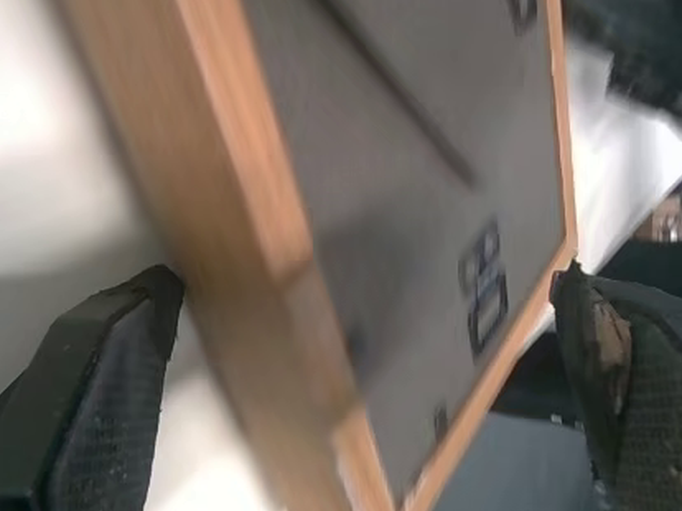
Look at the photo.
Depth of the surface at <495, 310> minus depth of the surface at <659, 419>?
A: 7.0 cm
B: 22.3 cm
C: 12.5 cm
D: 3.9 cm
A: 7.0 cm
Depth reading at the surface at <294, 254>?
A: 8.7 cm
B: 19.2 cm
A: 8.7 cm
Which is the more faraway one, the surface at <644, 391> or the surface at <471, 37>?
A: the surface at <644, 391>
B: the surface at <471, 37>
B: the surface at <471, 37>
